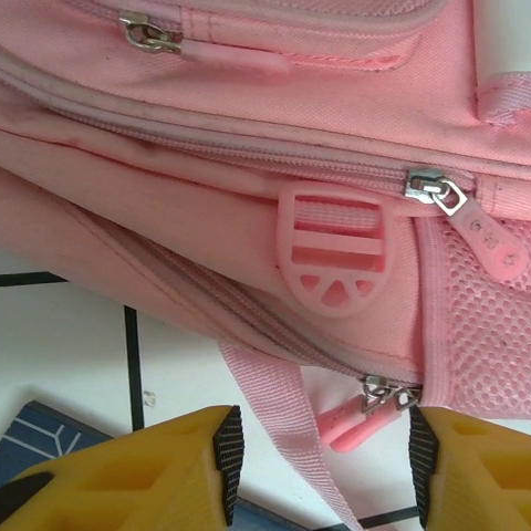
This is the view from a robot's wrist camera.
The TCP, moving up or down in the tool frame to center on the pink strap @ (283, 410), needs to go 3.7 cm down.
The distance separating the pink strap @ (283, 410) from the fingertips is 5.8 cm.
